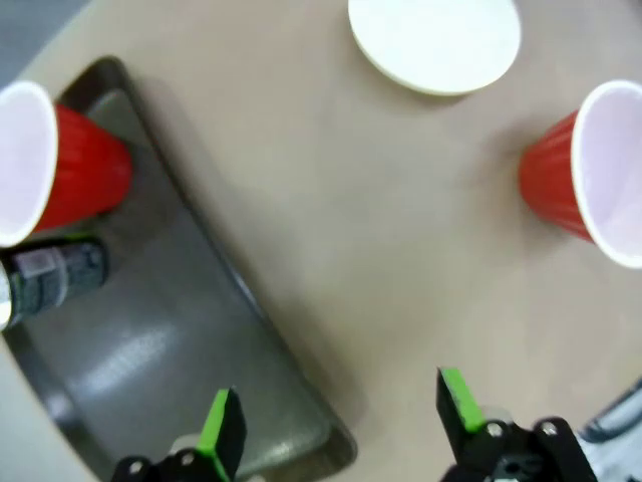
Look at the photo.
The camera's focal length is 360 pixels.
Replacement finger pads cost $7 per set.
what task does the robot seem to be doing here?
It looks like it's moving cups and other items into or out of a metal tray.
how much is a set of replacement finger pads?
$7 per set
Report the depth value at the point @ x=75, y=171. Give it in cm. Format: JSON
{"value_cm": 17.7}
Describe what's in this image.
A gripper with green-lined fingers is over a beige surface with a dark metal tray, red cups with white insides, a round white item and a dark labeled cylinder.
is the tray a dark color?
Yes, the tray is dark gray.
